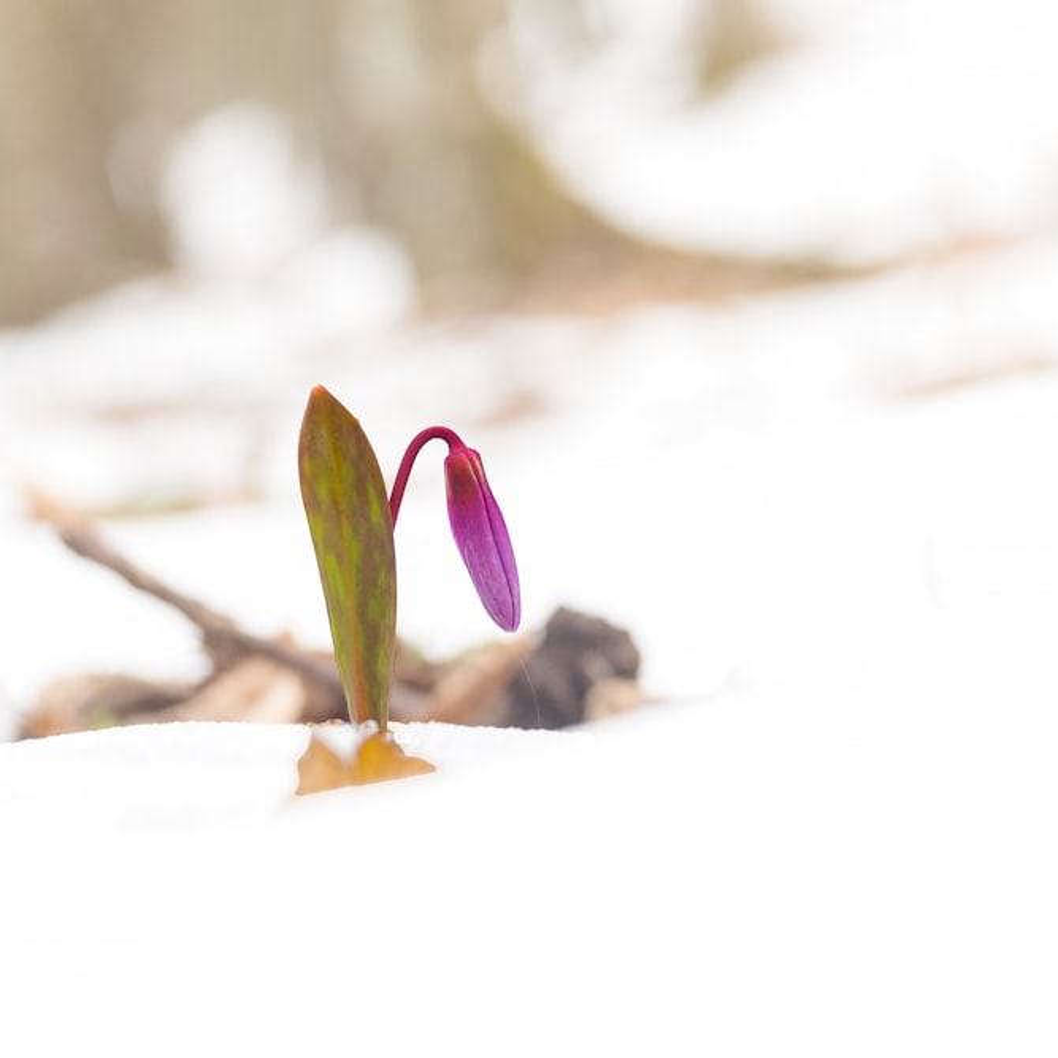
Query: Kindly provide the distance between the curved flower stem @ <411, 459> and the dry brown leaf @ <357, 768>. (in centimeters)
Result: 6.4 centimeters
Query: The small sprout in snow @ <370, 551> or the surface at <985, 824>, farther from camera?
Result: The small sprout in snow @ <370, 551>
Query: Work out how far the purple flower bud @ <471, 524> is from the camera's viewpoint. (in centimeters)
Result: 44.1 centimeters
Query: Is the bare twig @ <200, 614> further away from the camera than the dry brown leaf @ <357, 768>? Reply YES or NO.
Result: YES
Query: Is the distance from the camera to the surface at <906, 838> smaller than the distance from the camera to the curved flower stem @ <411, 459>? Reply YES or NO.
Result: YES
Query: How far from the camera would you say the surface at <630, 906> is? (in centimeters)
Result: 35.0 centimeters
